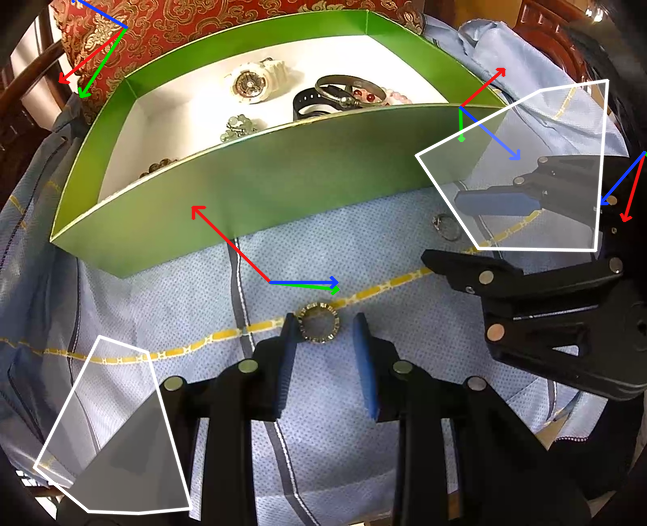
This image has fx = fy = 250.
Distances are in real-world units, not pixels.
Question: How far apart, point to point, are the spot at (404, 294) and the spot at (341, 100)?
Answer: 0.139 m

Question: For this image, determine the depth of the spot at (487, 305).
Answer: 0.086 m

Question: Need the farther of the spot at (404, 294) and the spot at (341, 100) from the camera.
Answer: The spot at (341, 100)

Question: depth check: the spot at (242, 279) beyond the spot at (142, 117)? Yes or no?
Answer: No

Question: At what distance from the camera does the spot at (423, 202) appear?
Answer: 0.152 m

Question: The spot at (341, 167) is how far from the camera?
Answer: 0.116 m

